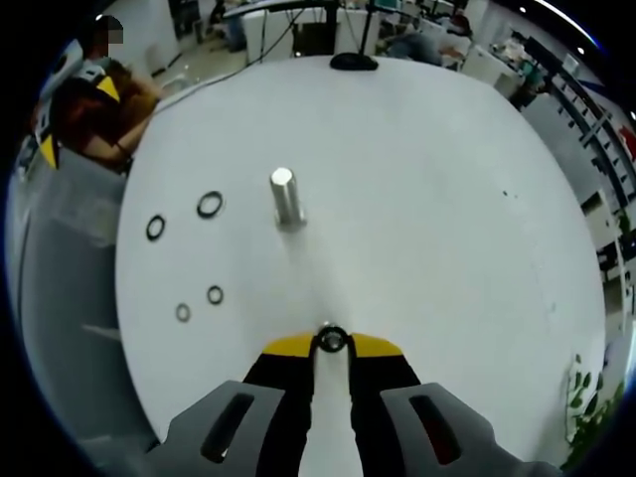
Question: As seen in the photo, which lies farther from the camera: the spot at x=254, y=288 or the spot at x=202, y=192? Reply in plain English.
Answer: As for the spot at x=254, y=288 and the spot at x=202, y=192, the farther away is the spot at x=202, y=192.

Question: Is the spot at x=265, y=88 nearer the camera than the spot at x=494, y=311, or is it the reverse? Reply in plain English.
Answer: Of the spot at x=265, y=88 and the spot at x=494, y=311, the one in front from the camera's view is the spot at x=494, y=311.

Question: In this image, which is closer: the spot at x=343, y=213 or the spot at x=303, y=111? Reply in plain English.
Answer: Of the spot at x=343, y=213 and the spot at x=303, y=111, the one in front from the camera's view is the spot at x=343, y=213.

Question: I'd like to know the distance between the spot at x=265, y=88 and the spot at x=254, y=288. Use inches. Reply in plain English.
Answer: From the spot at x=265, y=88 to the spot at x=254, y=288 it is 13.5 inches.

